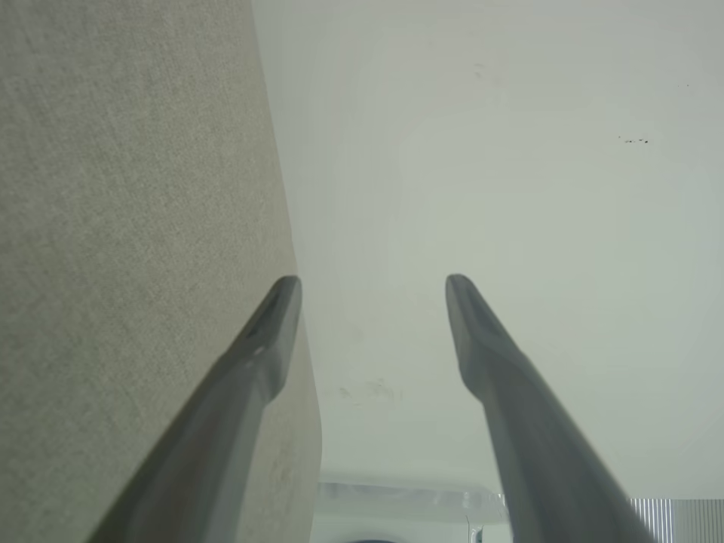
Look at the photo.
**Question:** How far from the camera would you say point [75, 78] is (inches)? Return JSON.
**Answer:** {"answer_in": 5.6}

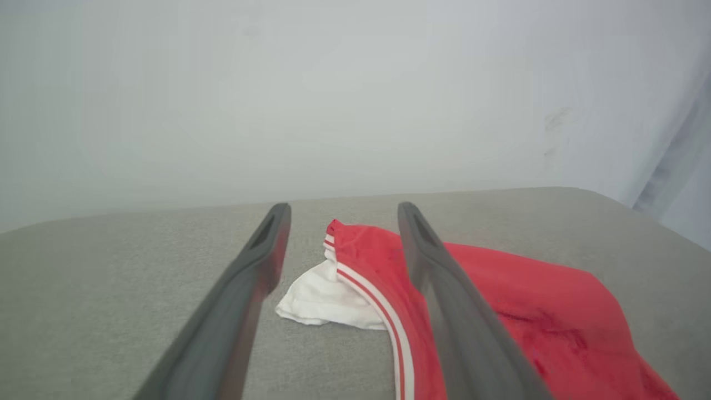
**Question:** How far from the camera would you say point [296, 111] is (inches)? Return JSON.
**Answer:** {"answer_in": 21.2}

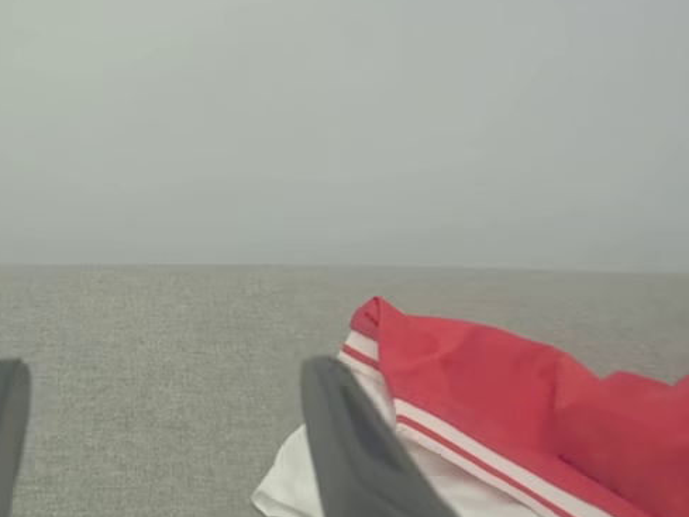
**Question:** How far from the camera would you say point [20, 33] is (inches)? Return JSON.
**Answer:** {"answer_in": 19.8}

